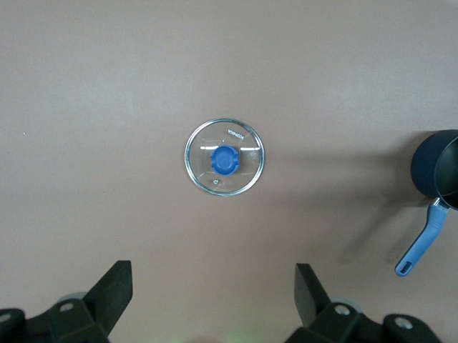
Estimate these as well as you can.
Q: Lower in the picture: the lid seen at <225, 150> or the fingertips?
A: the fingertips
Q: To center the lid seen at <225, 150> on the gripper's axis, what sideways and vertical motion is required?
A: left: 0.003 m / up: 0.076 m
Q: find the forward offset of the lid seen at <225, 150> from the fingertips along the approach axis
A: roughly 0.397 m
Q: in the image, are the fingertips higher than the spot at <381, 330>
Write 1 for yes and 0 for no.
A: 1
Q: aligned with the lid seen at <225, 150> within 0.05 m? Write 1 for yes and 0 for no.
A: 0
